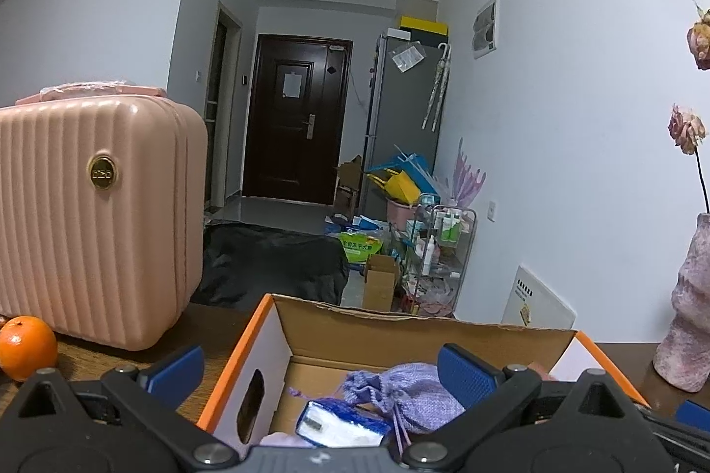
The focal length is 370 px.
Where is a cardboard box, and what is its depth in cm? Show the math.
Pixel: (382, 273)
Edges: (365, 281), (395, 285)
Span in the image = sqrt((395 - 365)^2 + (285 - 281)^2) = 30 px
True span ≈ 16.3 cm
Distance = focal length * true span / span in the image = 370 * 16.3 / 30 = 201.0 cm
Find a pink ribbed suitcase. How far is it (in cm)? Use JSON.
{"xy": [77, 202], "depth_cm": 24.9}
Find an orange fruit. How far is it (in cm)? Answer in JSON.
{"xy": [25, 348], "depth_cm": 22.4}
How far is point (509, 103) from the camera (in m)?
1.451
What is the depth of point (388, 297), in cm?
195.9
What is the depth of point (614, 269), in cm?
74.5
